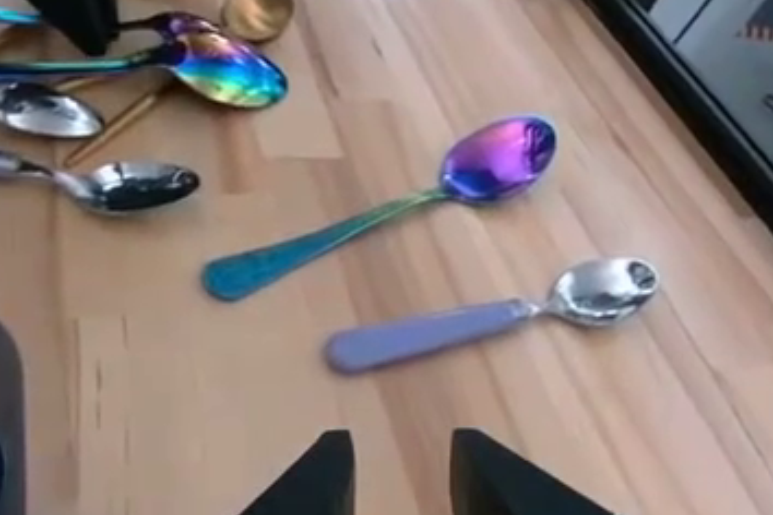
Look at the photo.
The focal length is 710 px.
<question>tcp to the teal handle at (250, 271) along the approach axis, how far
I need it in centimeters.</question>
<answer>About 18.2 cm.</answer>
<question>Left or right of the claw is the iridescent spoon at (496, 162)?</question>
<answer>Right.</answer>
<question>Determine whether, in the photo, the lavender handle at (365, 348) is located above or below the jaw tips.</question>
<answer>Above.</answer>
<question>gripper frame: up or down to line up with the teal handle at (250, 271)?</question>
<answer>Down.</answer>
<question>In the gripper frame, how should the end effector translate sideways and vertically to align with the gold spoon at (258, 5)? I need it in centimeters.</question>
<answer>Left 5.8 cm, then up 8.9 cm.</answer>
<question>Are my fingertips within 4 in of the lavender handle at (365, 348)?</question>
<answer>No.</answer>
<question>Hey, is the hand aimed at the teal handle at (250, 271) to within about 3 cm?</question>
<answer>No.</answer>
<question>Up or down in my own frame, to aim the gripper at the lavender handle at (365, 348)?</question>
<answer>Down.</answer>
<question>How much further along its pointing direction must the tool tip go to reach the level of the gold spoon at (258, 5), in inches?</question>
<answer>About 13.0 in.</answer>
